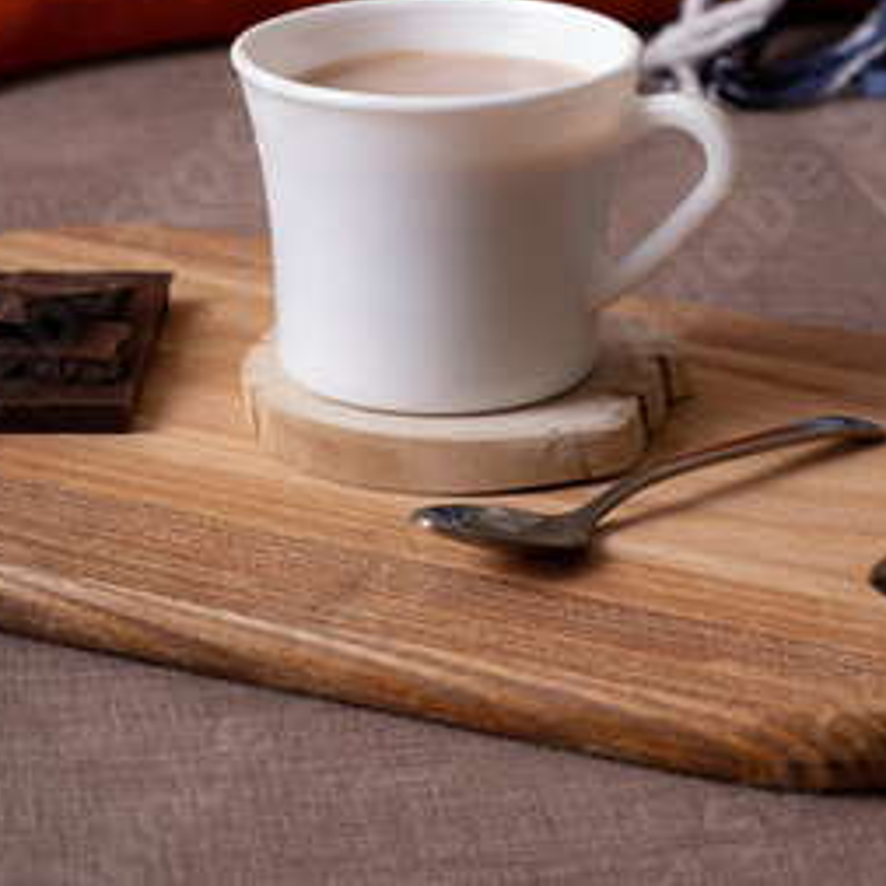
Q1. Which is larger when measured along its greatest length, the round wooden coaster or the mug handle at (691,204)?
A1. the round wooden coaster

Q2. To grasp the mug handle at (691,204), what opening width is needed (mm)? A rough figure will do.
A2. about 25 mm

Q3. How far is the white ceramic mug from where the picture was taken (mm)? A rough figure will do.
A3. about 639 mm

